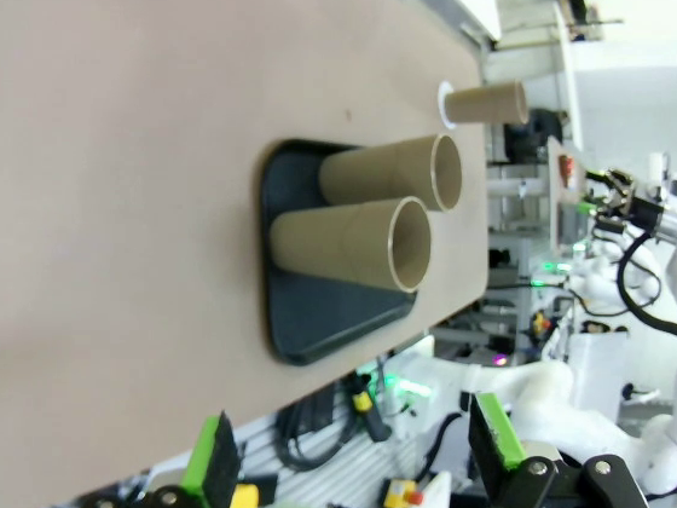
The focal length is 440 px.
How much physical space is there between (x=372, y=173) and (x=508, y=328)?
257.4 centimetres

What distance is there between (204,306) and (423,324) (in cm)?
47.5

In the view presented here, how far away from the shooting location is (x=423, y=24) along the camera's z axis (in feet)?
2.530

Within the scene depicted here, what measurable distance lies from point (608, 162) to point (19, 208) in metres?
4.815

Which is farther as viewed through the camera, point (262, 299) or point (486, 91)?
point (486, 91)

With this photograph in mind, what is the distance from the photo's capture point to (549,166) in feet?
6.557

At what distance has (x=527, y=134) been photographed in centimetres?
306.8

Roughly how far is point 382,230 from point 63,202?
262mm

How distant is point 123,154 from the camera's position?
33.4 cm

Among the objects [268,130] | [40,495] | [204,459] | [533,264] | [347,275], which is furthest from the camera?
[533,264]

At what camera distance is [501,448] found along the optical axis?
102mm

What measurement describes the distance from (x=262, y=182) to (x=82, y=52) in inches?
8.94

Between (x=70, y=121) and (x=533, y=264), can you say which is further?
(x=533, y=264)

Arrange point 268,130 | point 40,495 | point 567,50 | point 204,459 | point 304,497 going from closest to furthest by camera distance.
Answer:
point 204,459, point 40,495, point 268,130, point 304,497, point 567,50

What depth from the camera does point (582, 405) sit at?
193.0 centimetres

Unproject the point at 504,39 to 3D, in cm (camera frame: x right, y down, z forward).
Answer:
(153.0, -194.8, 350.3)

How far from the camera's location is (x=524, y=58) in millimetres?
3431

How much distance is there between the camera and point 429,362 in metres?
1.003

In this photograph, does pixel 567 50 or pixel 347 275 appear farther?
pixel 567 50

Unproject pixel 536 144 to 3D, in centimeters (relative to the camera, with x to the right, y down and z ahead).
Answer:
(150.7, -82.5, 305.7)

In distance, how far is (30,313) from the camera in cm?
27.4

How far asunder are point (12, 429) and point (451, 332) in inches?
105.67

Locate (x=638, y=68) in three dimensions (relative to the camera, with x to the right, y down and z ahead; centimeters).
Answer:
(238.1, -144.6, 267.9)
